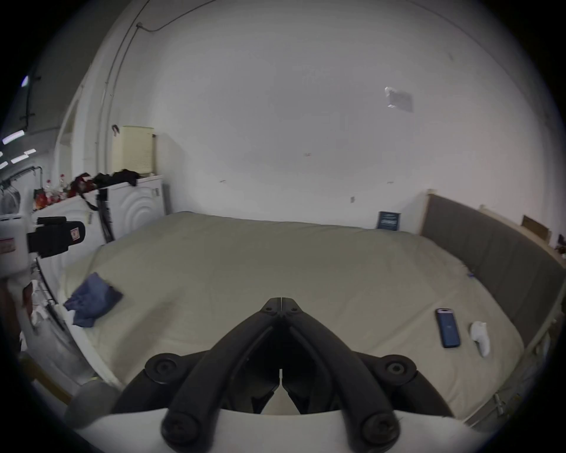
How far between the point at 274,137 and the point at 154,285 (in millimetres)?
1101

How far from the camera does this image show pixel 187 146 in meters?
1.192

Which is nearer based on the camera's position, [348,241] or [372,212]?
[348,241]

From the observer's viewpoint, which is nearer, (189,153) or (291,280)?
(291,280)

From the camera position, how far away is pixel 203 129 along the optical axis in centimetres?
112.2

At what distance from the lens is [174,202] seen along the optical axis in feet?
4.544

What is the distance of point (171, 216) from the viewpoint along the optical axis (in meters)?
1.145

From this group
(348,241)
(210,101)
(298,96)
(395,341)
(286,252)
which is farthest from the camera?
(210,101)

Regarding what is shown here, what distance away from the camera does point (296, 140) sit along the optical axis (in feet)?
3.430

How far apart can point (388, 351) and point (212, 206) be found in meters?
1.427

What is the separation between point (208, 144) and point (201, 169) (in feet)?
0.719

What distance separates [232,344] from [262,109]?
130.7 cm

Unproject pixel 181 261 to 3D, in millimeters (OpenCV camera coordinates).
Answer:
(-421, 143, 603)

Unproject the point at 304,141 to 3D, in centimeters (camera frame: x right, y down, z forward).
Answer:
(14.8, -58.1, 103.7)

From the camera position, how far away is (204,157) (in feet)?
3.936

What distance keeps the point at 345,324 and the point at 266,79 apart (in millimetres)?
1474

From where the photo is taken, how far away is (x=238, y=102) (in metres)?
1.011

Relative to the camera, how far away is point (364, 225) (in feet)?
3.760

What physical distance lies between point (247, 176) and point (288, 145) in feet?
1.219

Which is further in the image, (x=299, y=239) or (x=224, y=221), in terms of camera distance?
(x=224, y=221)

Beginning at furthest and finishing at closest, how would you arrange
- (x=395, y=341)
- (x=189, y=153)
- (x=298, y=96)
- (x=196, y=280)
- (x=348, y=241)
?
(x=189, y=153), (x=298, y=96), (x=348, y=241), (x=196, y=280), (x=395, y=341)

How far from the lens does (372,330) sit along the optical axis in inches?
13.41

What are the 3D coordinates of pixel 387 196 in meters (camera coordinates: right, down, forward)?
(0.754, -0.216, 1.046)
